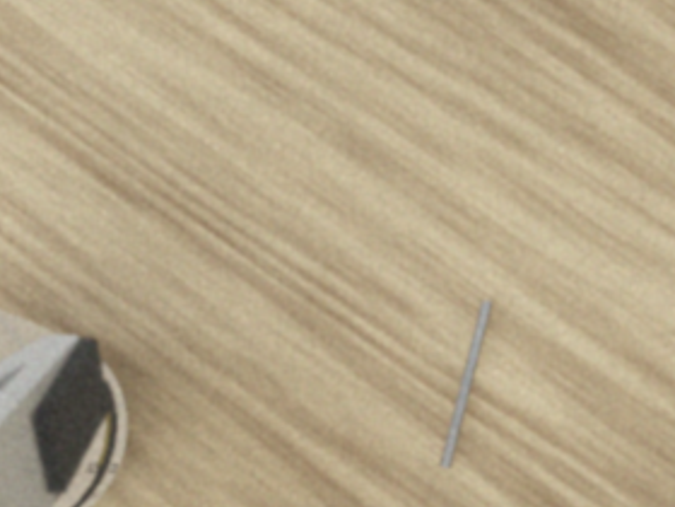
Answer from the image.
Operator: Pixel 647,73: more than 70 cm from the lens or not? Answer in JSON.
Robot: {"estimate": false}
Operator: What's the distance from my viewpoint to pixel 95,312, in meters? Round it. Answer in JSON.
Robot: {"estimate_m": 0.28}
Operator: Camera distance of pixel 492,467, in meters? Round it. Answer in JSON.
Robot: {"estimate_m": 0.26}
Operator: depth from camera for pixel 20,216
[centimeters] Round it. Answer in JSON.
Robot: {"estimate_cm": 29}
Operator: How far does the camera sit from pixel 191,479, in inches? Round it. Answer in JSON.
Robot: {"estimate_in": 11}
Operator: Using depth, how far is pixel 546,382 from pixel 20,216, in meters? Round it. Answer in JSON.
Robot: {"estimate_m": 0.15}
